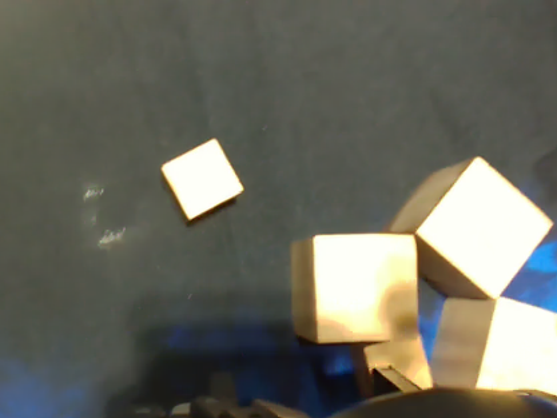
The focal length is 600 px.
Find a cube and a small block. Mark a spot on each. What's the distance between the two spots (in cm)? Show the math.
Cube: at (354, 271), depth ≈ 28.3 cm
Small block: at (398, 354), depth ≈ 30.2 cm
Difference in the image plane ≈ 5.0 cm
Depth difference = 30.2 - 28.3 = 1.9 cm
Straight-line distance = √(difference in the image plane² + depth difference²) = √(5.0² + 1.9²) = 5.3 cm
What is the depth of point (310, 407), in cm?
32.6
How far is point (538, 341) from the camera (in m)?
0.290
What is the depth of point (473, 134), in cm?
34.3
